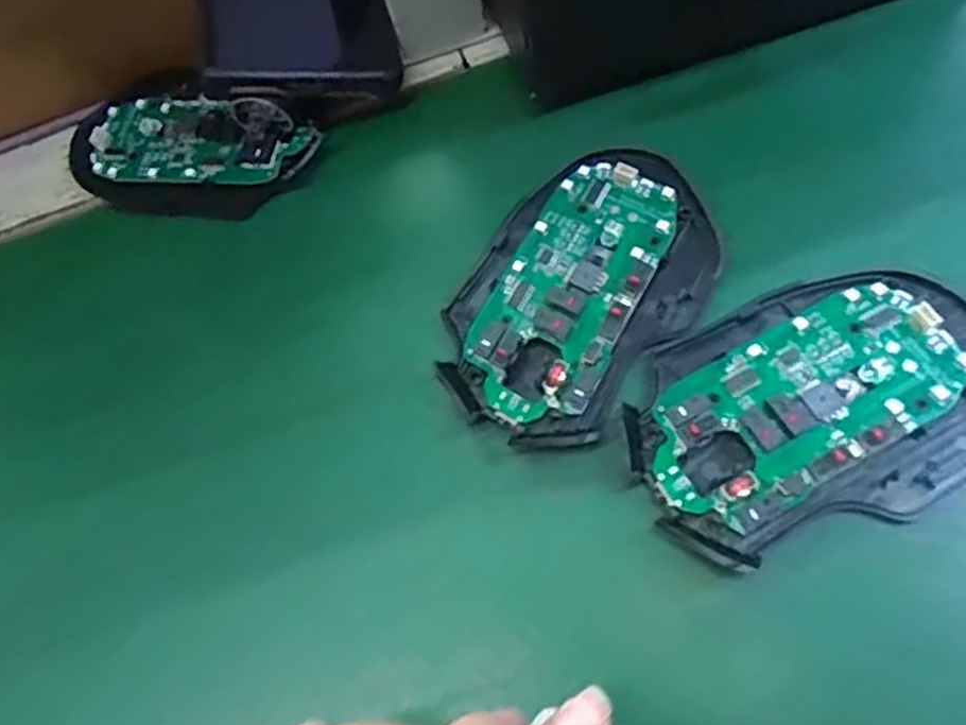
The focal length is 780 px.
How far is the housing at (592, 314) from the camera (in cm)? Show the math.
Endpoints: (680, 172), (473, 422)
True size ~ 11.2 cm
Size in pixels = sqrt((680 - 473)**2 + (422 - 172)**2) = 325 px
Distance = focal length * true size / size in pixels = 780 * 11.2 / 325 = 26.9 cm
